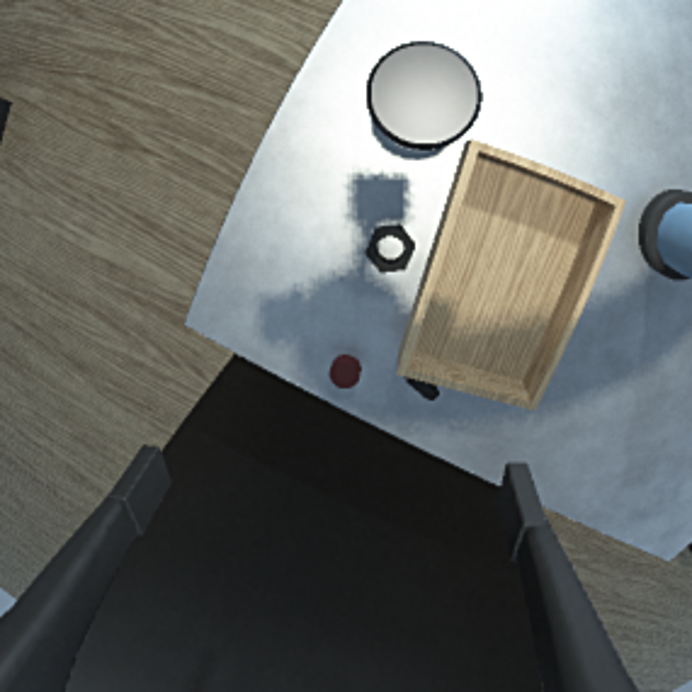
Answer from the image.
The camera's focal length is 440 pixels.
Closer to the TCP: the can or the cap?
can
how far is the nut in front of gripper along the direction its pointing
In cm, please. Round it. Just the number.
30
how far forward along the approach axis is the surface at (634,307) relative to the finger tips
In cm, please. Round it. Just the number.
30
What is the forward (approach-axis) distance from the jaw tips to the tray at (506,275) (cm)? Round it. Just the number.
31
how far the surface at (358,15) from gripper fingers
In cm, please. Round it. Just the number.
38
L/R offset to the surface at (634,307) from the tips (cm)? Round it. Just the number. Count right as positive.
+26
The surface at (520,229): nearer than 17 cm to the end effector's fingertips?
no
